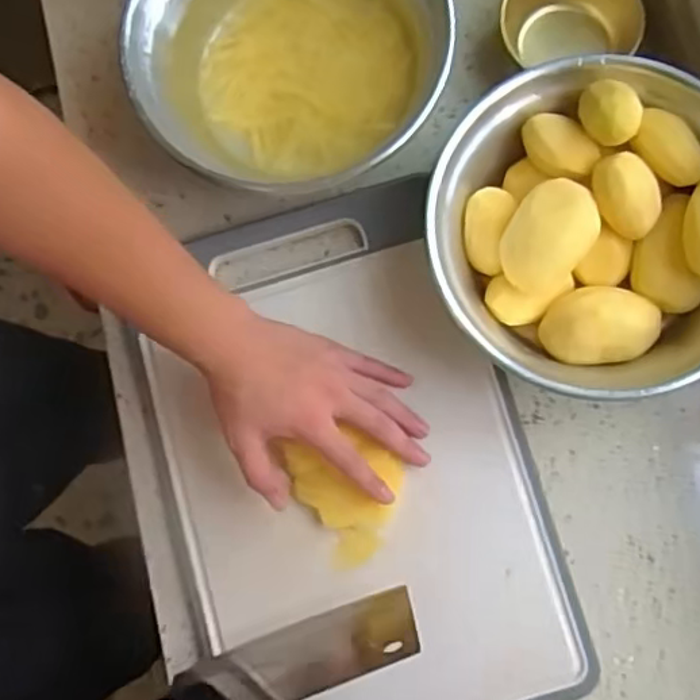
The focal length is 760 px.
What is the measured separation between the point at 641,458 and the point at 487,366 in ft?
0.467

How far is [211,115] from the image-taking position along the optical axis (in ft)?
2.129

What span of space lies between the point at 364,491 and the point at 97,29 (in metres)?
0.476

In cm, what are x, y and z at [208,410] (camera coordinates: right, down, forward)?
(-11.3, 4.8, 62.8)

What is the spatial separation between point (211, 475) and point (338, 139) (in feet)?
0.961

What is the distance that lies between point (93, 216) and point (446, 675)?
411 millimetres

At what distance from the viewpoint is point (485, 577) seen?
0.584 meters

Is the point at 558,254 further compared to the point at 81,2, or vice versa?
the point at 81,2

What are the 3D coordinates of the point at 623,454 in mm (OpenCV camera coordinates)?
(219, 84, 591)

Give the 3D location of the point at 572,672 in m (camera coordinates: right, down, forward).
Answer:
(0.166, 0.240, 0.559)

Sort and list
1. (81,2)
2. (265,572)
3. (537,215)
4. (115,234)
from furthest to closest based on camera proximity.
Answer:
(81,2) → (265,572) → (537,215) → (115,234)

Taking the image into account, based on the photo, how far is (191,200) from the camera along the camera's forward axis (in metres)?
0.666

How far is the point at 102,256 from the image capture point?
0.449 m

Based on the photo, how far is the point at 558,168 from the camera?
57.0cm

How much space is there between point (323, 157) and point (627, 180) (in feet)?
0.811

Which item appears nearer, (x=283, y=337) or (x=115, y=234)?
(x=115, y=234)

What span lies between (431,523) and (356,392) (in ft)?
0.413

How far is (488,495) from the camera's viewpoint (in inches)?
23.48

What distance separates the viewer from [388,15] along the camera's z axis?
0.631 metres

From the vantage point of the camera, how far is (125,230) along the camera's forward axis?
0.450 meters

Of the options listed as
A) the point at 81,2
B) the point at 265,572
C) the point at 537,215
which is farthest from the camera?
the point at 81,2

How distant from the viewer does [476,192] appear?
1.922ft

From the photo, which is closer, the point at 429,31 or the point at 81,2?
the point at 429,31
